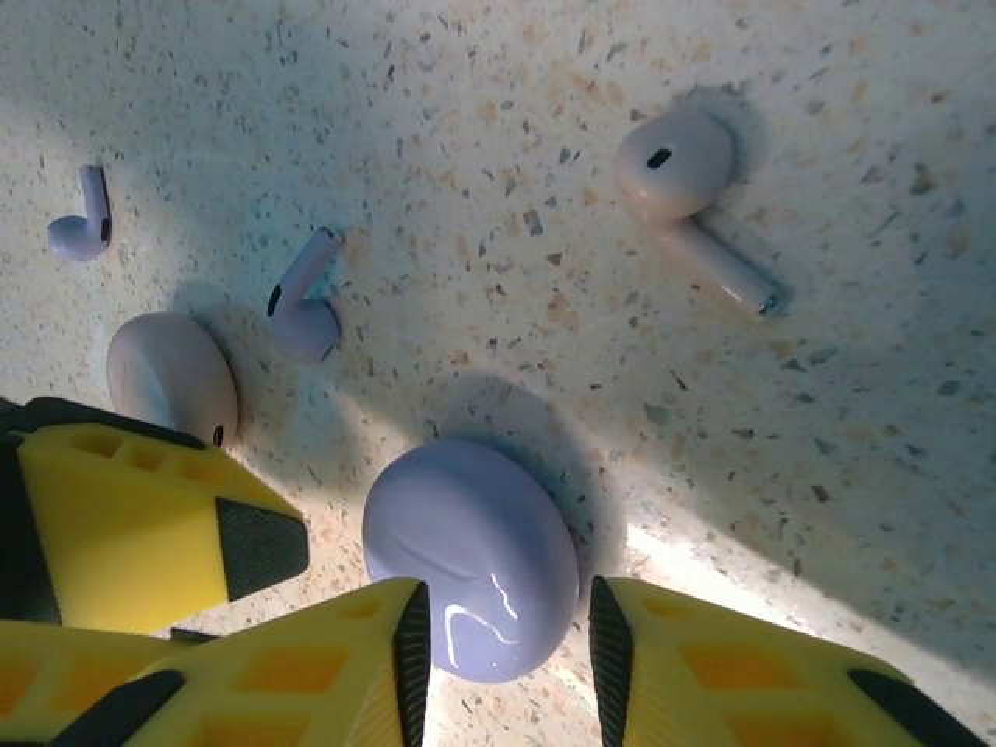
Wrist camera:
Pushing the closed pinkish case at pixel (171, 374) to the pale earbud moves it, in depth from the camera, closer
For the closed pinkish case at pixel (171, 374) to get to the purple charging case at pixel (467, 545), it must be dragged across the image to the right.
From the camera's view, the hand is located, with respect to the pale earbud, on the left.
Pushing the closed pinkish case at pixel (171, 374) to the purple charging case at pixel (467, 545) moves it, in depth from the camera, closer
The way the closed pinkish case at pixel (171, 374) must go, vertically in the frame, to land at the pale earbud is up.
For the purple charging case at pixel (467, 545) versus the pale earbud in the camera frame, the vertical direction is down.
